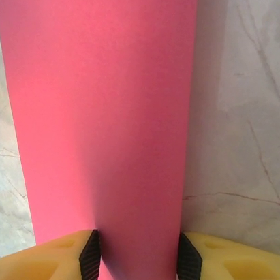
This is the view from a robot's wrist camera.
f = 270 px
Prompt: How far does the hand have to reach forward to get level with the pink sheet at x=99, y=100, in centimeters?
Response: It's 1.1 centimeters.

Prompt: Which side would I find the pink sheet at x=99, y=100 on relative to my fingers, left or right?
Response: Left for the pink sheet at x=99, y=100.

